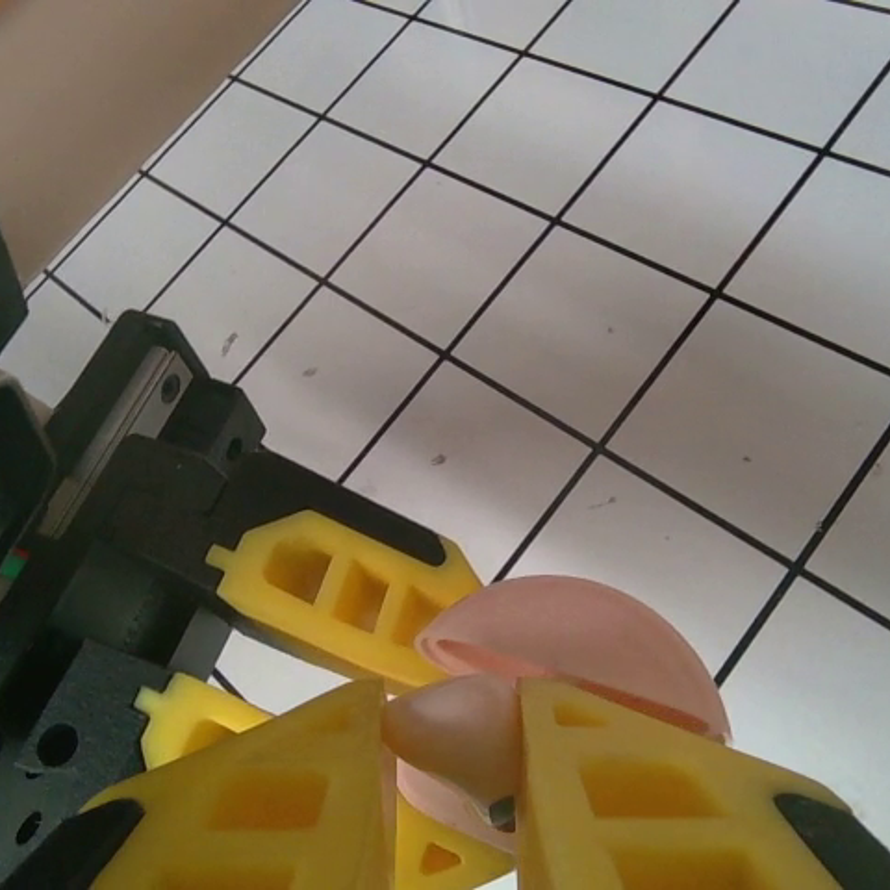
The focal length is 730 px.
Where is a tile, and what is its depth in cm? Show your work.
Pixel: (586, 319)
Edge pixels: (527, 396), (629, 259)
Size in the image = √((629 − 527)² + (396 − 259)²) = 171 px
True size ≈ 9.3 cm
Distance from the camera = focal length × true size ÷ size in the image = 730 × 9.3 ÷ 171 = 39.7 cm
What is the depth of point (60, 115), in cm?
54.4
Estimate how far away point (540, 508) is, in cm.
34.6
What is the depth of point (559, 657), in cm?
10.4
